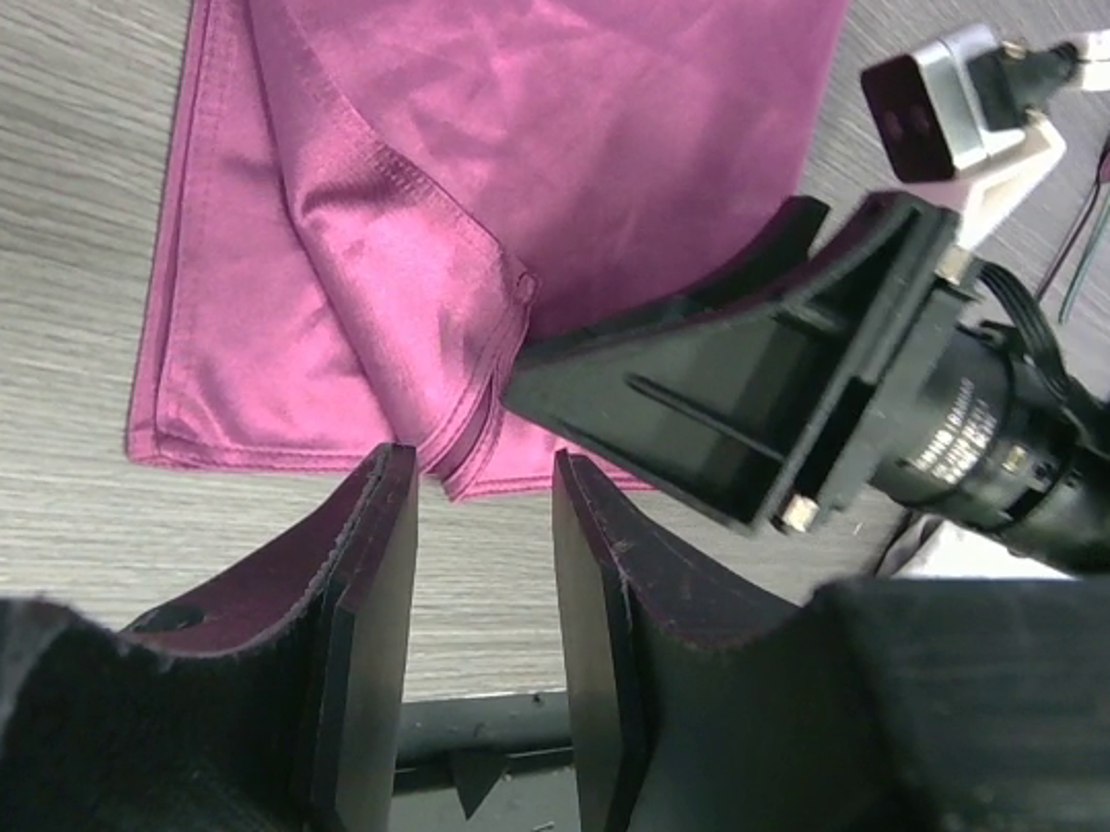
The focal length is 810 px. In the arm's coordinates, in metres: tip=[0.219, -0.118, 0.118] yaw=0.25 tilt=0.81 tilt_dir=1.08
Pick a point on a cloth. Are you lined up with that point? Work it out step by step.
Cloth: pixel (495, 101)
Spot straight below the gripper: (269, 334)
Error right in the image ≈ 0.077 m
Error up in the image ≈ 0.064 m
Image right, in the arm's axes = (cos(yaw), sin(yaw)) = (cos(0.25), sin(0.25)) = (0.969, 0.247)
Image up, in the arm's axes = (-sin(yaw), cos(yaw)) = (-0.247, 0.969)
Move = error right * image right + error up * image up = 0.077 * (0.969, 0.247) + 0.064 * (-0.247, 0.969) = (0.059, 0.081) m
New position = tip + move = (0.219, -0.118) + (0.059, 0.081) = (0.278, -0.037) m
Distance to move = sqrt(0.059^2 + 0.081^2) = 0.100 m
Lined up (within 0.02 m)? 0.100 >= 0.02, so no
